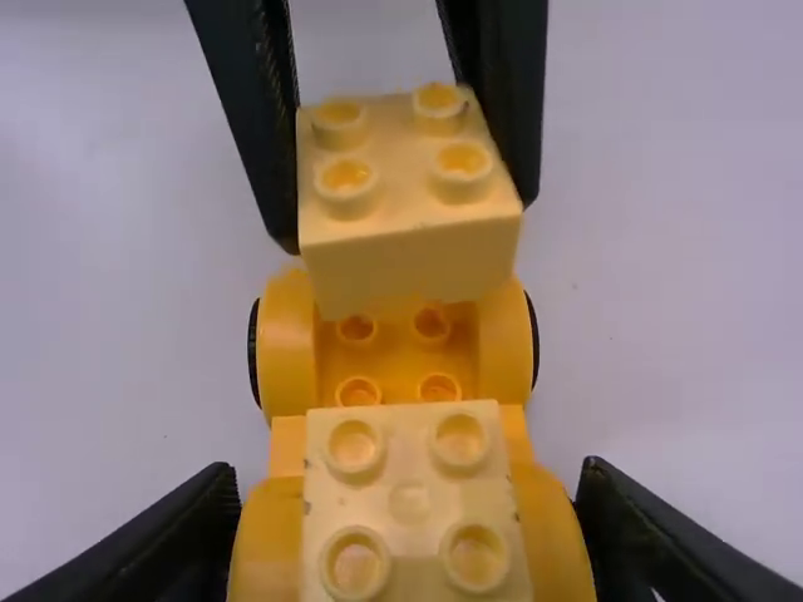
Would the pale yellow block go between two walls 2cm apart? no
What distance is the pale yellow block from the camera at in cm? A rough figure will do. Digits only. 7
